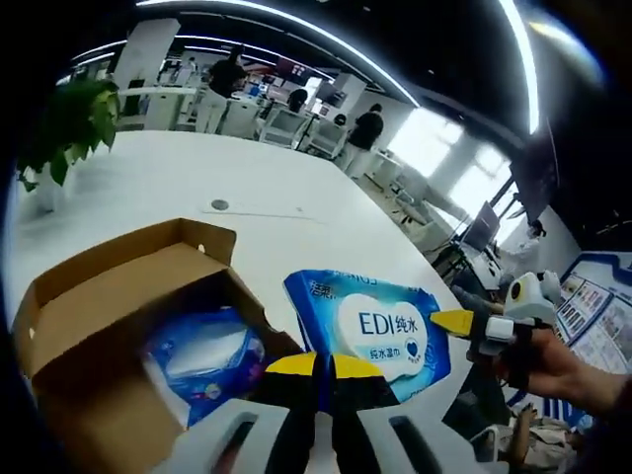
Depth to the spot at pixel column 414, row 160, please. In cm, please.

404.4

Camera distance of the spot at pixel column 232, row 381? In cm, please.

15.9

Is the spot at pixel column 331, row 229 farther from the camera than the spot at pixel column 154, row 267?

yes

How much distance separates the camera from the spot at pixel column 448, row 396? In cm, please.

31.1

